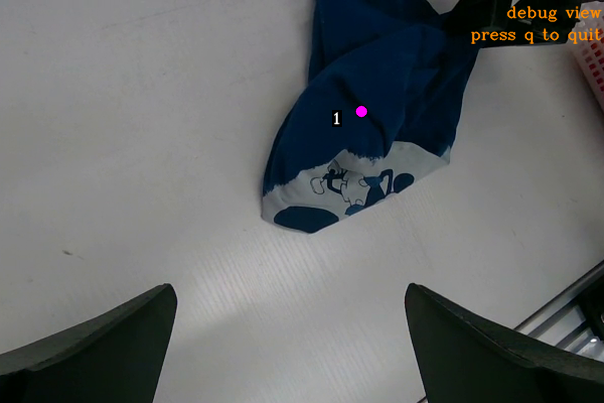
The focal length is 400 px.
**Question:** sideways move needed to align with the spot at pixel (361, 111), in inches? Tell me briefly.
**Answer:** Approximately 2.3 inches to the right.

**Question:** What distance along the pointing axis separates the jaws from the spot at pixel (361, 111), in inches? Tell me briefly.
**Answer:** Around 8.6 inches to go.

